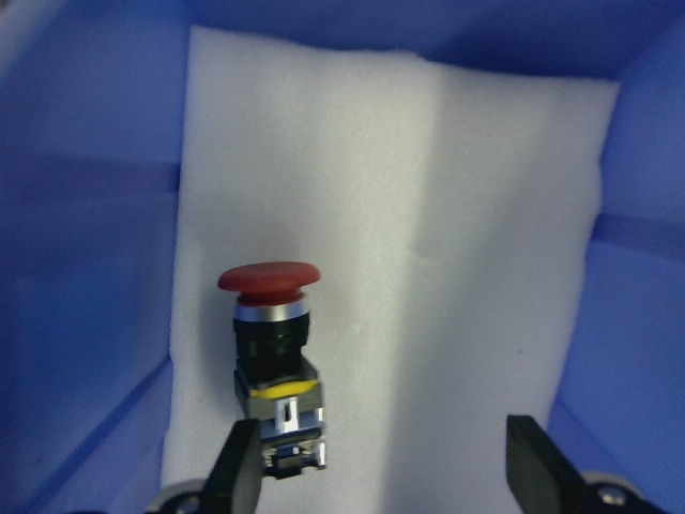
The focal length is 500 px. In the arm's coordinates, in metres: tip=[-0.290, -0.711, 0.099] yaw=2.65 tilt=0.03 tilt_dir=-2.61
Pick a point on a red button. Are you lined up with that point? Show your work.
Red button: at (264, 284)
Going straight down, the gripper lands at: (369, 375)
Error right in the image: about -0.039 m
Error up in the image: about 0.046 m
Image right, in the arm's axes = (cos(yaw), sin(yaw)) = (cos(2.65), sin(2.65)) = (-0.882, 0.472)
Image up, in the arm's axes = (-sin(yaw), cos(yaw)) = (-0.472, -0.882)
Move = error right * image right + error up * image up = -0.039 * (-0.882, 0.472) + 0.046 * (-0.472, -0.882) = (0.013, -0.059) m
Target = tip + move = (-0.290, -0.711) + (0.013, -0.059) = (-0.277, -0.770) m
Length of the move = sqrt(0.013^2 + (-0.059)^2) = 0.060 m
Lined up (within 0.02 m)? 0.060 >= 0.02, so no
